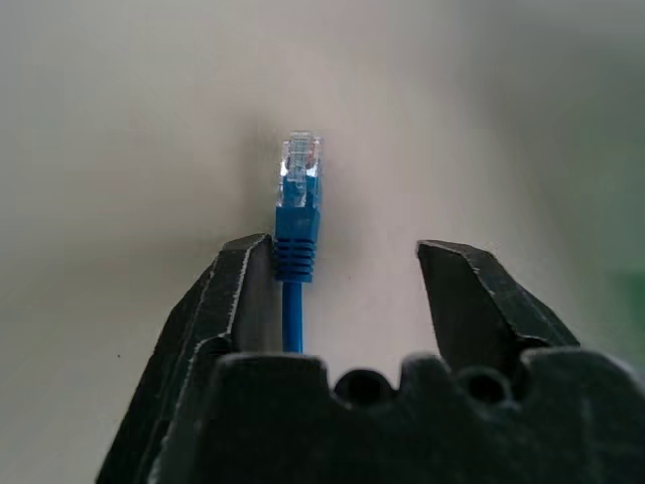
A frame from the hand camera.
Tell me the distance from the camera to point (406, 215). Report lengths in cm. around 12.2 centimetres
How far back from the lens is point (347, 376), in cm? around 6.1 centimetres
How far does the camera sit from point (128, 235), in cm? around 10.6 centimetres
Could you check if point (223, 220) is closer to the camera than 20 centimetres? (Y/N) Y
Please verify whether the lens is less than 22 centimetres from point (321, 160). (Y/N) Y
Tell me the distance from the viewpoint to point (289, 234). Report lengths in cm. around 11.8 centimetres
What distance is point (296, 303) from the camera at, in cm? around 11.3 centimetres
